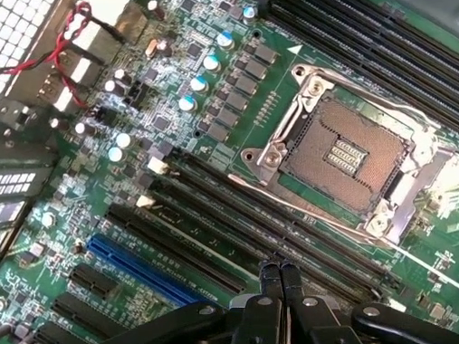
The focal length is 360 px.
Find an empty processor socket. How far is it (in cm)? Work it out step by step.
Location: (344, 156)
Edges: (301, 131), (391, 182)
Size in the image = √((391 - 301)² + (182 - 131)²) = 103 px
Real size ≈ 5.9 cm
Distance = focal length · real size / size in the image = 360 · 5.9 / 103 = 20.6 cm
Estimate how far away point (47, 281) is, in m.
0.210
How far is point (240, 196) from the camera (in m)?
0.203
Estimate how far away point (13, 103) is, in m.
0.179
